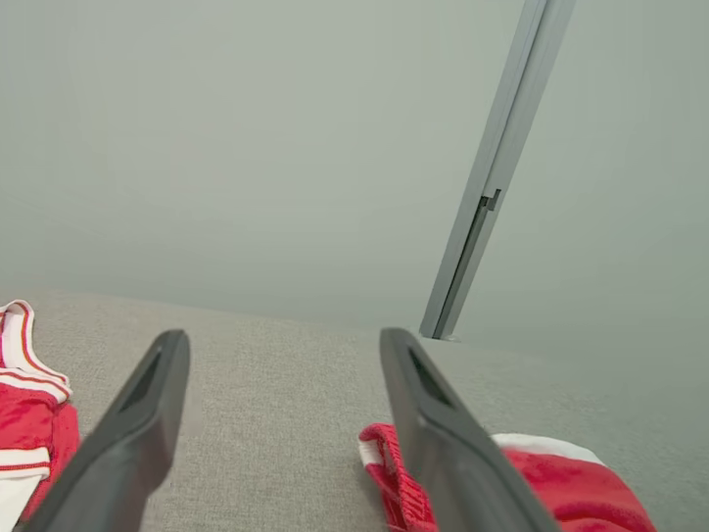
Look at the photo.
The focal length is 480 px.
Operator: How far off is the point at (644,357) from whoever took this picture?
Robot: 94.3 centimeters
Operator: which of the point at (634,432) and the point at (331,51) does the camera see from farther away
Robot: the point at (331,51)
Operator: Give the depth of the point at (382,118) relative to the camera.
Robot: 70.6 centimeters
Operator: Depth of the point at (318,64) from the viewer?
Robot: 66.4 centimeters
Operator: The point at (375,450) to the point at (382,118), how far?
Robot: 52.1 centimeters
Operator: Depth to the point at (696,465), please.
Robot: 40.6 centimeters
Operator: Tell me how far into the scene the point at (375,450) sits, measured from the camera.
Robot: 29.7 centimeters
